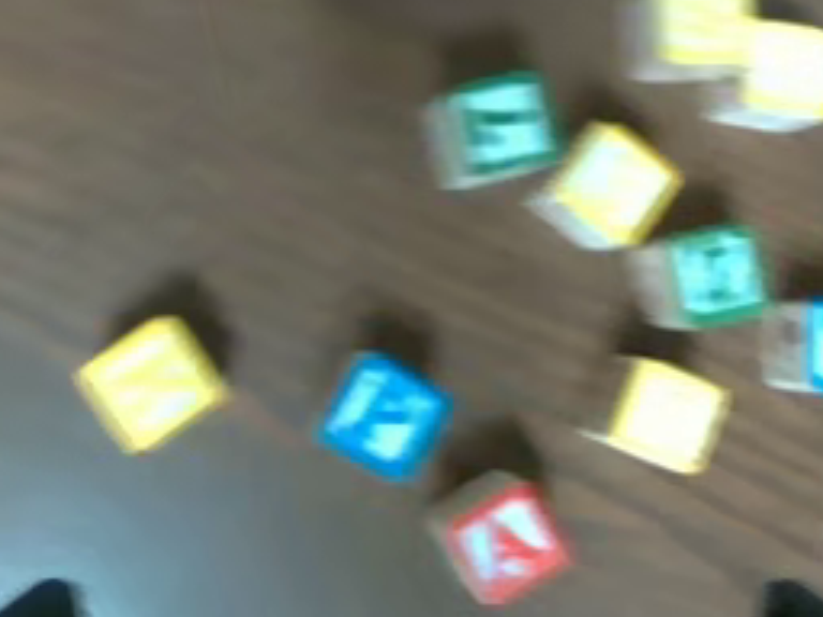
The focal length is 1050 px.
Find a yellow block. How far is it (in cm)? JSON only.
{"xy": [670, 409], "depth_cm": 34.0}
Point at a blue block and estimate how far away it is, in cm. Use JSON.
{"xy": [384, 419], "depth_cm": 32.4}
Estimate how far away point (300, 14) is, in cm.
35.5
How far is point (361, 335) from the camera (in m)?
0.354
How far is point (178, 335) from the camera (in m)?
0.313
